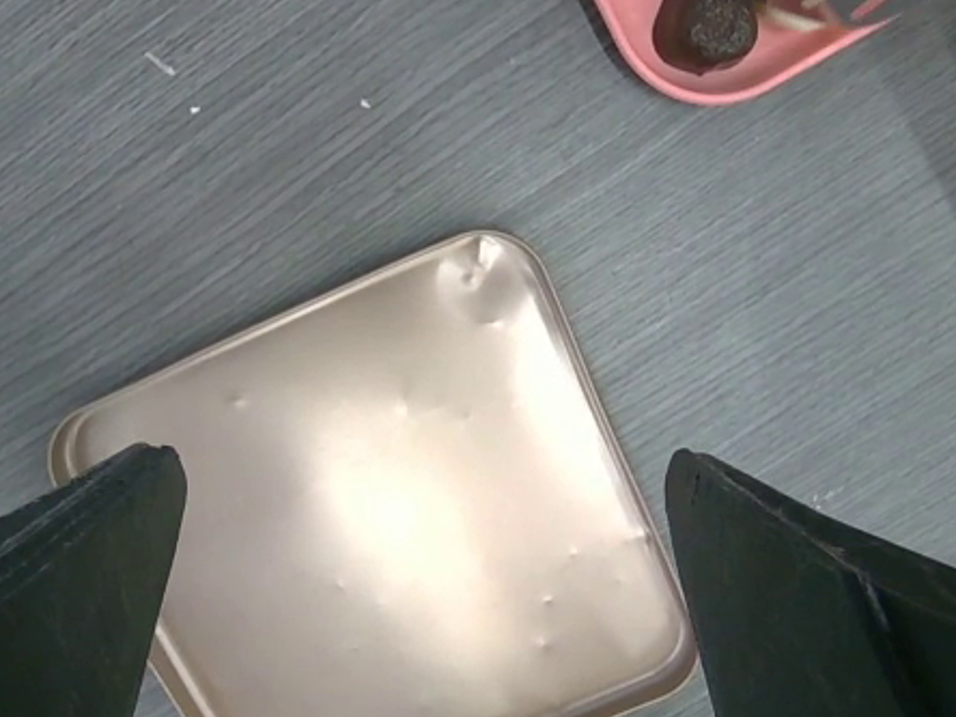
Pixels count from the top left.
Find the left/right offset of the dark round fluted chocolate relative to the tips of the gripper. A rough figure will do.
right: 8 cm
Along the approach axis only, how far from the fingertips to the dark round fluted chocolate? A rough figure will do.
15 cm
